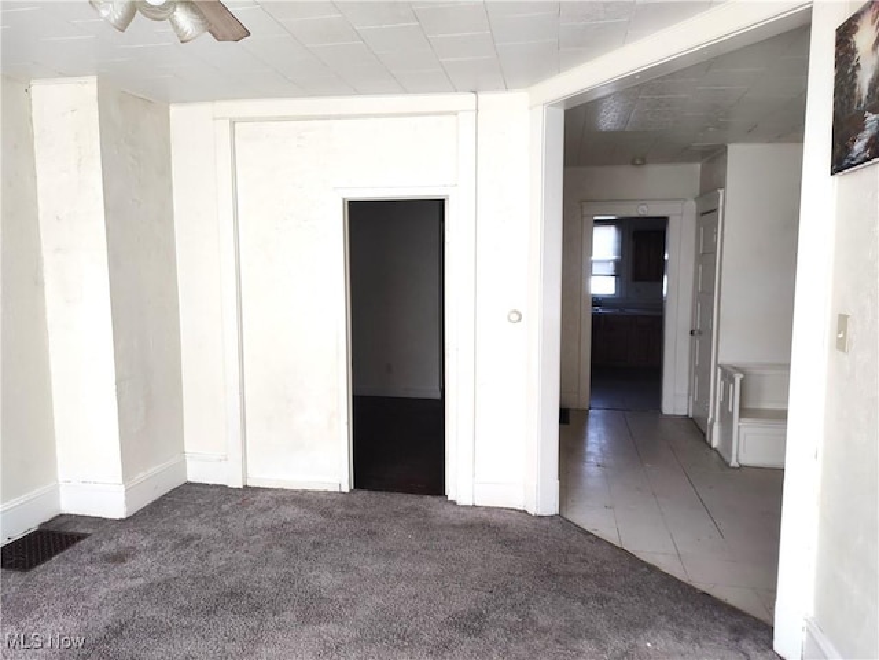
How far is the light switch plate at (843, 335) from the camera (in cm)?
176.9
